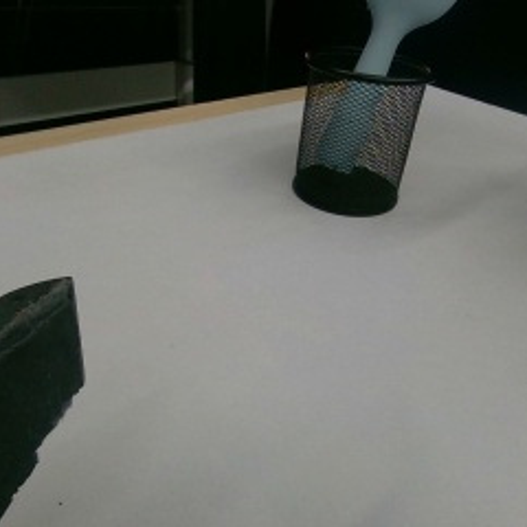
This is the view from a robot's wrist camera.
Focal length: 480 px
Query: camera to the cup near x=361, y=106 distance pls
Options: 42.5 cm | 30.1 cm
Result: 30.1 cm
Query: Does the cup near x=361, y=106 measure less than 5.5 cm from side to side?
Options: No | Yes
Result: No
